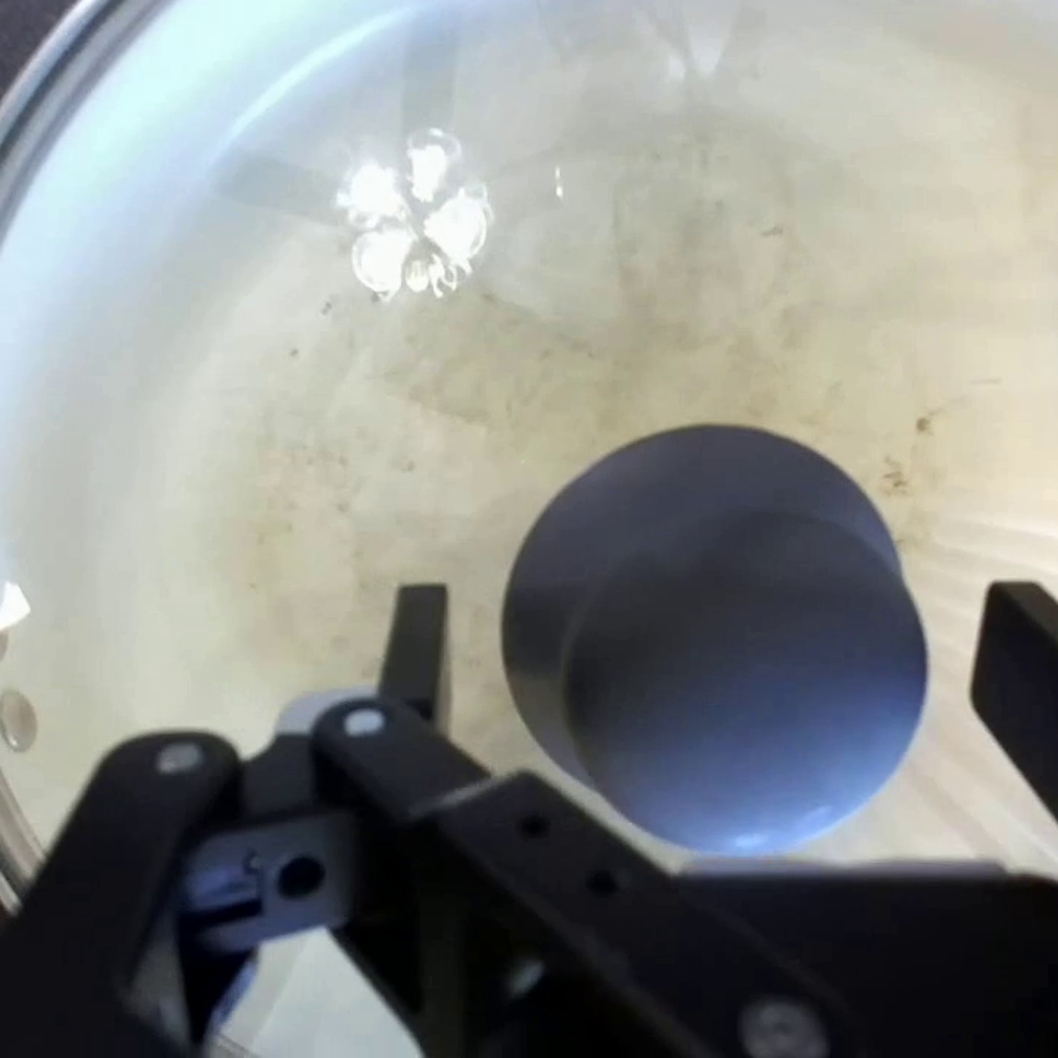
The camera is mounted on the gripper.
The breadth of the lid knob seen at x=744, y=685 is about 0.065 meters.
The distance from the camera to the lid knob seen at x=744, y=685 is 0.154 meters.
